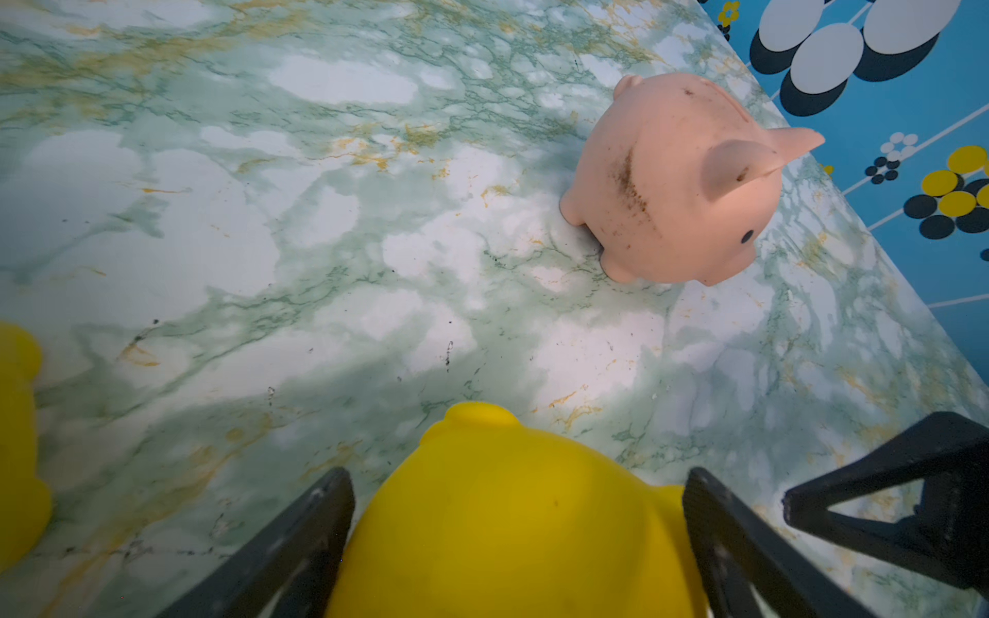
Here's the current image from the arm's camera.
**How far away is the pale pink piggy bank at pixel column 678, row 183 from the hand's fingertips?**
approximately 5.9 inches

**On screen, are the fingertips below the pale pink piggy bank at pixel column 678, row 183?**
yes

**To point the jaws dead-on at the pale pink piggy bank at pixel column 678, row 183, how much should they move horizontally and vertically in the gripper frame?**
right: 3.2 inches, then up: 2.2 inches

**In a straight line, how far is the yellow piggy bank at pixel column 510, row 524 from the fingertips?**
approximately 1.0 inches

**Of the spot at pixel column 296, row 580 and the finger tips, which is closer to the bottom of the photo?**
the spot at pixel column 296, row 580

